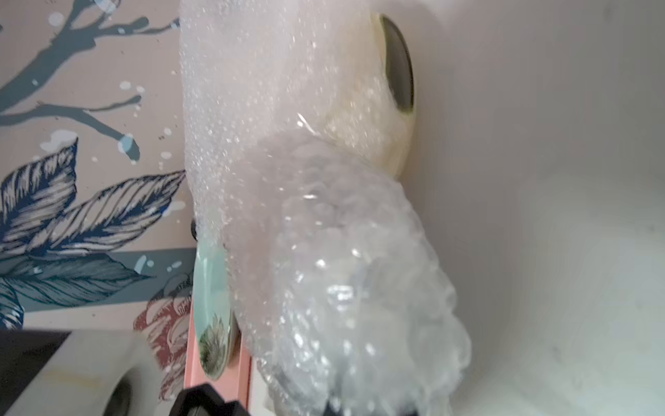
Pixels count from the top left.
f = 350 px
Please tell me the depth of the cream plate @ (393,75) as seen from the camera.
That's 21.3 centimetres.

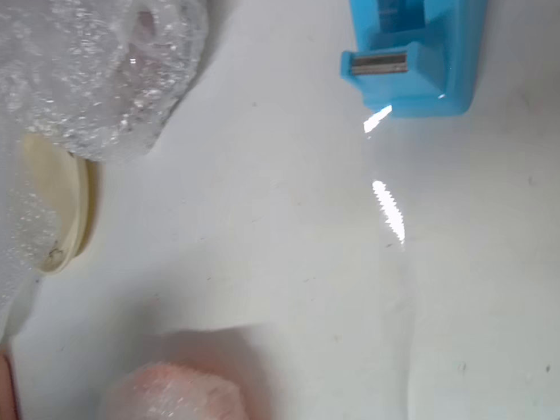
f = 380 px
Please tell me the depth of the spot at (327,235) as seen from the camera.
That's 21.3 centimetres.

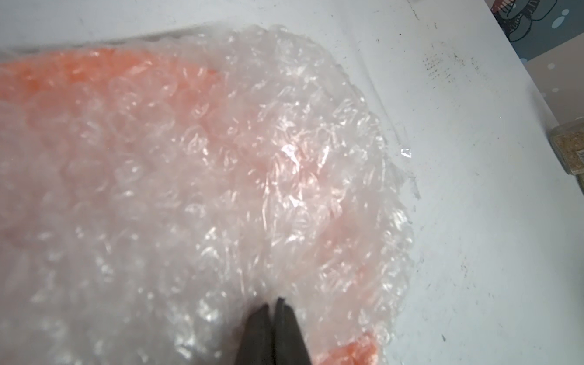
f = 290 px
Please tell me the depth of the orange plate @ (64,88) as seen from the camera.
That's 8.0 centimetres.

